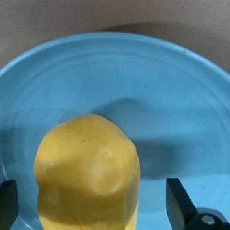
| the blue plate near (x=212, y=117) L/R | Right |
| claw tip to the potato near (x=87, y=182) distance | 4 cm |
